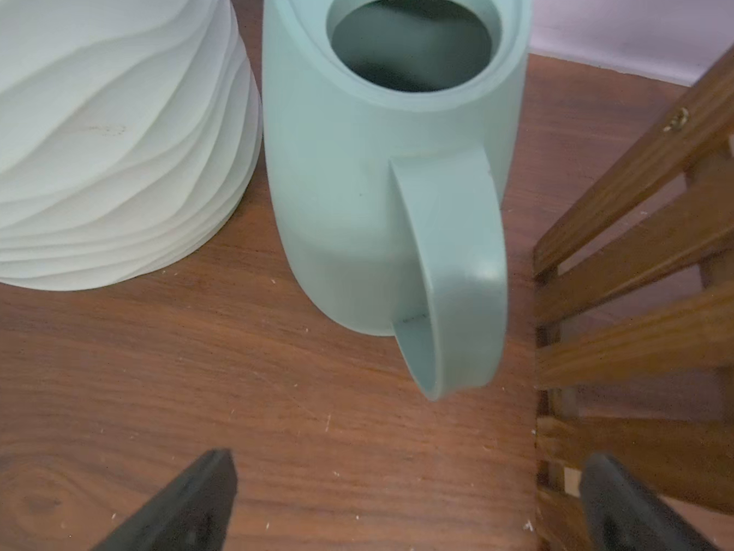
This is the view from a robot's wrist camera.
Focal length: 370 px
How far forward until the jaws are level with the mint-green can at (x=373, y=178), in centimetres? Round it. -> ~6 cm
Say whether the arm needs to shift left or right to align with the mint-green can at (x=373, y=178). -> left
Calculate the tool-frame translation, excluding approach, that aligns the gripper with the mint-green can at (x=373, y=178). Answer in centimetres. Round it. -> left: 1 cm, up: 5 cm
